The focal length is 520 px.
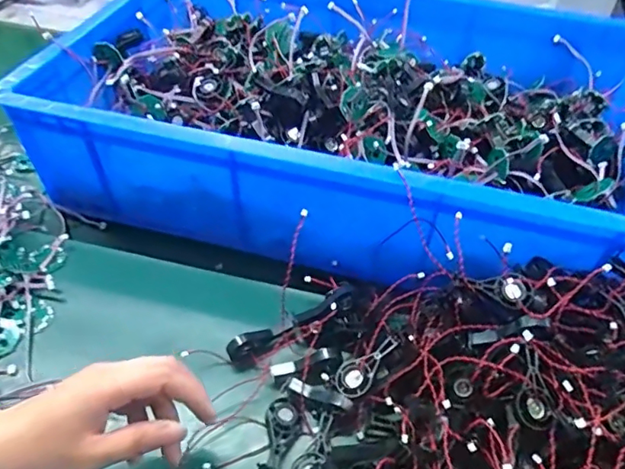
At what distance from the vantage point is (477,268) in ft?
1.504

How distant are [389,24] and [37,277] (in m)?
0.512

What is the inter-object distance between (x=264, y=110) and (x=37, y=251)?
268mm

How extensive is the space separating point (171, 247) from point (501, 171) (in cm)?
34.1

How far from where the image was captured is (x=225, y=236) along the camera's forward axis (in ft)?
1.845

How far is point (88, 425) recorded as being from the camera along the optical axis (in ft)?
0.994

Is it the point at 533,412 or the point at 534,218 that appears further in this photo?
the point at 534,218

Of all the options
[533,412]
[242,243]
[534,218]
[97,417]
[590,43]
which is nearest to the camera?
[97,417]

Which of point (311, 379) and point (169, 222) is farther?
point (169, 222)

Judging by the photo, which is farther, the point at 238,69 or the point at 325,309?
the point at 238,69

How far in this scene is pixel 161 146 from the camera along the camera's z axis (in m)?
0.467

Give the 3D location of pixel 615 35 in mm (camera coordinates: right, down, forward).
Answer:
(376, -247, 633)

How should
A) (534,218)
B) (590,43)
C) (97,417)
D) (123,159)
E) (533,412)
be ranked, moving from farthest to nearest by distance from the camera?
(590,43) → (123,159) → (534,218) → (533,412) → (97,417)

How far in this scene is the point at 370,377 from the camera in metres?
0.412

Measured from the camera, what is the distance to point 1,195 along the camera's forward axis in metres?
0.559

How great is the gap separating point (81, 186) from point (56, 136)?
7.8cm

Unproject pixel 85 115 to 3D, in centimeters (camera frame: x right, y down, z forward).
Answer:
(-19.6, -10.3, 46.1)

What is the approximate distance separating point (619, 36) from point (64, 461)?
28.32 inches

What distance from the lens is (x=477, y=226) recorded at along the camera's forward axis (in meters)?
0.435

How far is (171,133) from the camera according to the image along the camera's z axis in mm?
446

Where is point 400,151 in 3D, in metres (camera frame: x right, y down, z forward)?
(0.088, -0.083, 0.519)

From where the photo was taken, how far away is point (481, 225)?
1.424 feet

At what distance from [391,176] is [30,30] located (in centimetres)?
76.8
